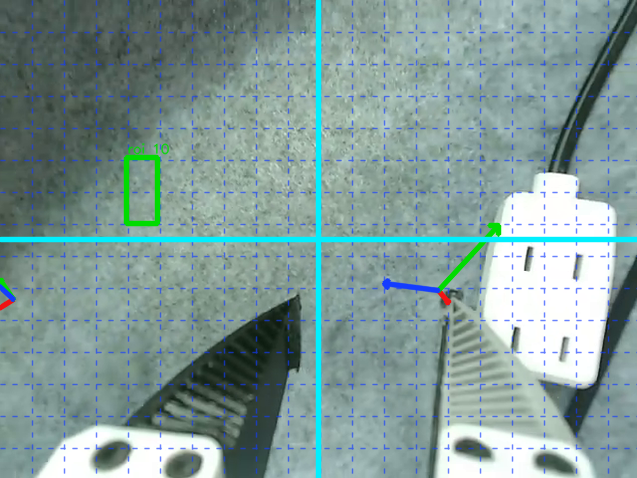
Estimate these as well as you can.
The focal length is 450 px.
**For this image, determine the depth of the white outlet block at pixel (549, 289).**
About 11.8 cm.

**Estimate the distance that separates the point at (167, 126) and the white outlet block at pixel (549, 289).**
About 14.2 cm.

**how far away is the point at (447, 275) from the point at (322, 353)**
About 5.1 cm.

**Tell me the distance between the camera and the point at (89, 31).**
About 18.2 cm.

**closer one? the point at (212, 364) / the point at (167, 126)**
The point at (212, 364).

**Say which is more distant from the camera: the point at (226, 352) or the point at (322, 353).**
The point at (322, 353).

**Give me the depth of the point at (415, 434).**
About 14.9 cm.

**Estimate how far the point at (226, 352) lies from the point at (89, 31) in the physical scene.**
About 15.2 cm.

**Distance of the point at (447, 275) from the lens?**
About 14.4 cm.

